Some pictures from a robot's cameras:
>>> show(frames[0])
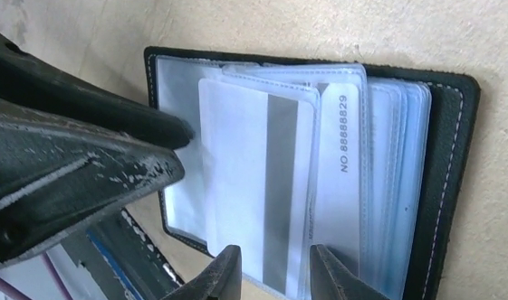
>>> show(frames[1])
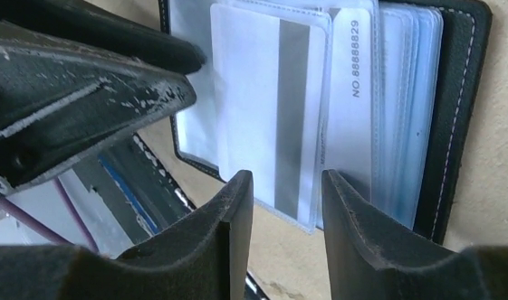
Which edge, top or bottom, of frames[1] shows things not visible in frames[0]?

bottom

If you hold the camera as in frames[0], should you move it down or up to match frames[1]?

down

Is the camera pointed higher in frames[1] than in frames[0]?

no

